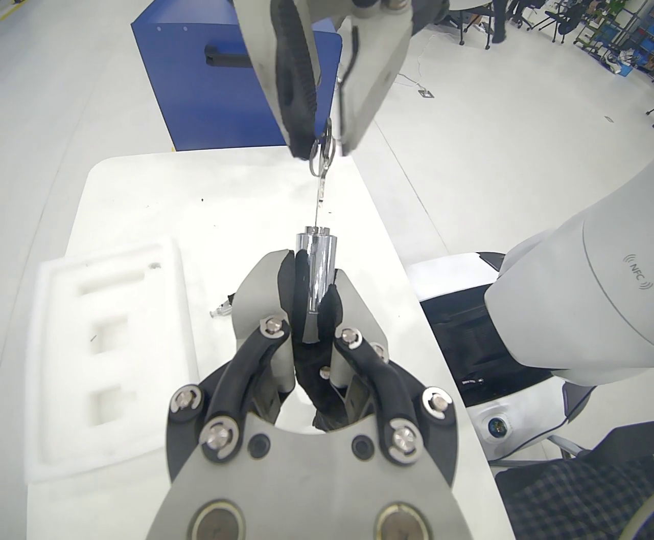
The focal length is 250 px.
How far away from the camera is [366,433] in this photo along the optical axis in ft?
0.201

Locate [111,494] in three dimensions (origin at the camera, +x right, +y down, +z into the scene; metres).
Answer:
(-0.242, 0.264, 0.262)

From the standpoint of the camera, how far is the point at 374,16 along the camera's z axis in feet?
0.239

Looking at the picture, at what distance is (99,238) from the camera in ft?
1.389

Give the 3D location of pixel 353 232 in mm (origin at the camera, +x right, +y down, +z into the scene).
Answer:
(82, -85, 501)

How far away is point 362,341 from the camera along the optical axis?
0.085m

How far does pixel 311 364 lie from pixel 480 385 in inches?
32.49

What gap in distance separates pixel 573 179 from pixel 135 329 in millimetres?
2975

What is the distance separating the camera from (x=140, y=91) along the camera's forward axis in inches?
64.06

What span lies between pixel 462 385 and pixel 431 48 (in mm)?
3836

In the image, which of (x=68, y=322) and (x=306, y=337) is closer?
(x=306, y=337)

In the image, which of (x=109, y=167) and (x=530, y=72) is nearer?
(x=109, y=167)

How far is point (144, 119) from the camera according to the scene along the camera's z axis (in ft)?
4.899

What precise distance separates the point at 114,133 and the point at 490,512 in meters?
2.175

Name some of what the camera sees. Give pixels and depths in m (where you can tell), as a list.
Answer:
- thin silver key (321, 197)
- shiny chrome cylinder lock (316, 268): 0.105 m
- small metal ring (322, 150)

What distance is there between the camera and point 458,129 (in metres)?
1.967

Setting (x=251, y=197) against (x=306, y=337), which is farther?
(x=251, y=197)

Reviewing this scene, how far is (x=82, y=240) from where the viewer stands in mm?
416
